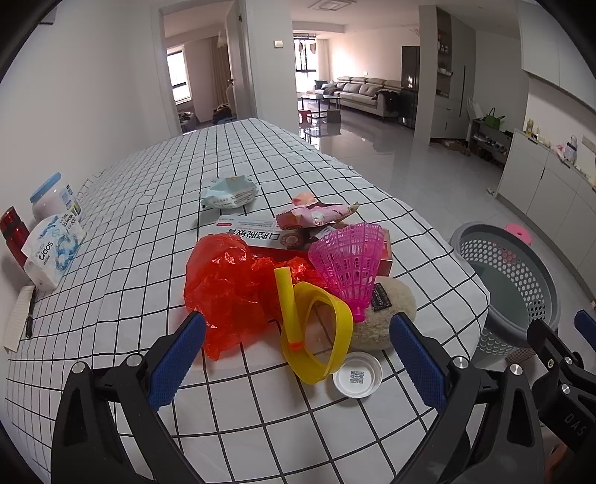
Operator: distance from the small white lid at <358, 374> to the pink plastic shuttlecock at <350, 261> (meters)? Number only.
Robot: 0.096
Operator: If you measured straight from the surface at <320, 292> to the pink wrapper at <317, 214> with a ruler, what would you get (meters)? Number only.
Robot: 0.105
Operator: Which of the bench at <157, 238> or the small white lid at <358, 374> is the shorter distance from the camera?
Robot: small white lid
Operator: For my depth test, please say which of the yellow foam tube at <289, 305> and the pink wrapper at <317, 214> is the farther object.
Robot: pink wrapper
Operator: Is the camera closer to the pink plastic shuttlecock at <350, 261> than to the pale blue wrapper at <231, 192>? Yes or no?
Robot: yes
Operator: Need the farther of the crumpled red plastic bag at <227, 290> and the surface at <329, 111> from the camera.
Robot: surface at <329, 111>
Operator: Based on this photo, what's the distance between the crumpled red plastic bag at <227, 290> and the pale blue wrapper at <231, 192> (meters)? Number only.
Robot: 0.211
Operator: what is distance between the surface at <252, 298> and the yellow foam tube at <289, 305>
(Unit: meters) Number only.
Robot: 0.031
